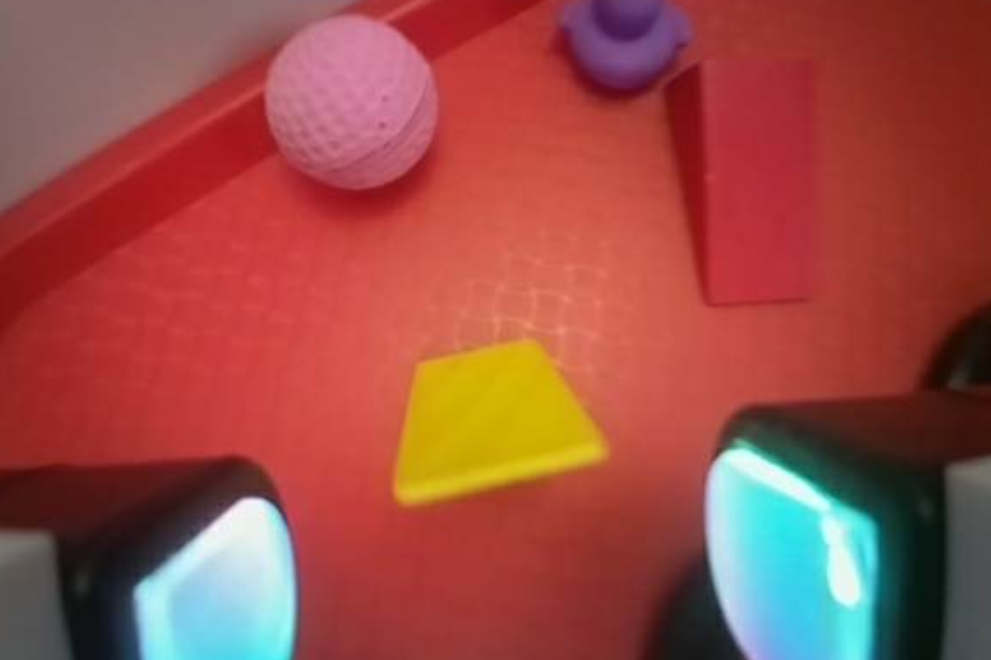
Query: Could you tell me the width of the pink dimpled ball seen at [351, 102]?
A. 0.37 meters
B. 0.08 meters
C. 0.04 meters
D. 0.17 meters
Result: C.
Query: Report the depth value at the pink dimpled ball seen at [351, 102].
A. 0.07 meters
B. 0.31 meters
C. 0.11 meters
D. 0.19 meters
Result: C.
